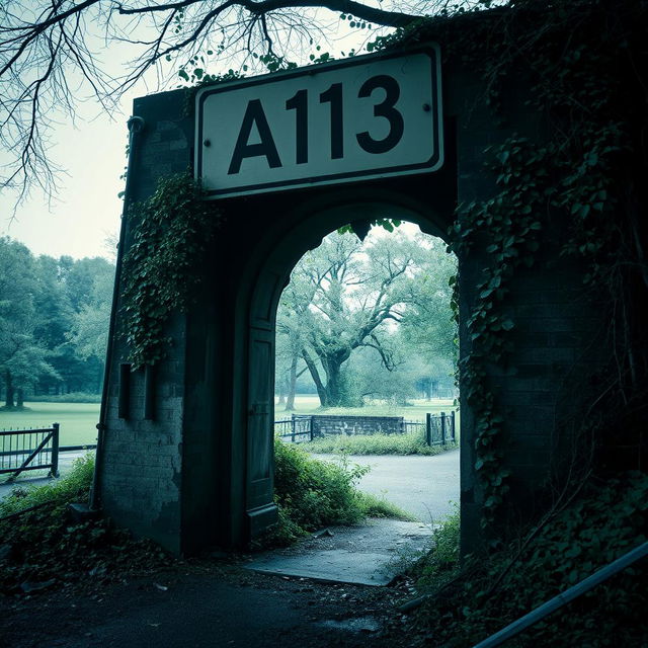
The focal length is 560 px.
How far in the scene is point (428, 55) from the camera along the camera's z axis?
4.88 m

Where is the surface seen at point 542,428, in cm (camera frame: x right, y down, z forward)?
(166, 80, 427)

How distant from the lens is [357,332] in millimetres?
29891

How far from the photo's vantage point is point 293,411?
40.0 m

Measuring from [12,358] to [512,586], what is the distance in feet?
146

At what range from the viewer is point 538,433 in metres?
4.27

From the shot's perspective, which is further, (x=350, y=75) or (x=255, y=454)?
(x=255, y=454)

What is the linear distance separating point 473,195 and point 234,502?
4.12m

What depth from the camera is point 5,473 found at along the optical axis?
12297 mm

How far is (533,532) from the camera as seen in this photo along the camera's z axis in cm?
380

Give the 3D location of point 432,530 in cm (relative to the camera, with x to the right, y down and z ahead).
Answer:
(149, 283, 772)

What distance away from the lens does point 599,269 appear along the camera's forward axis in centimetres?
411

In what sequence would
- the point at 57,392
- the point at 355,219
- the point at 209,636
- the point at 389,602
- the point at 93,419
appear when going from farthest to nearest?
the point at 57,392
the point at 93,419
the point at 355,219
the point at 389,602
the point at 209,636

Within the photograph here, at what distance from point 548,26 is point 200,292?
13.1ft

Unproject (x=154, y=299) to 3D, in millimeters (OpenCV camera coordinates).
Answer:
(-1775, -260, 5883)

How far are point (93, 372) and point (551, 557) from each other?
182 feet

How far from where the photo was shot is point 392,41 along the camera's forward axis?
496 centimetres

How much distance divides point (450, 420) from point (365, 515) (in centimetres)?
1249

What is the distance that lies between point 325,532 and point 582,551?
447 cm

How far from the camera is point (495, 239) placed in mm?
4453

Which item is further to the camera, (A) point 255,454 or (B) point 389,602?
(A) point 255,454

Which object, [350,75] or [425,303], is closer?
[350,75]

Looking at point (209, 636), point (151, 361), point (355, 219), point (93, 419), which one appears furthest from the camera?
point (93, 419)
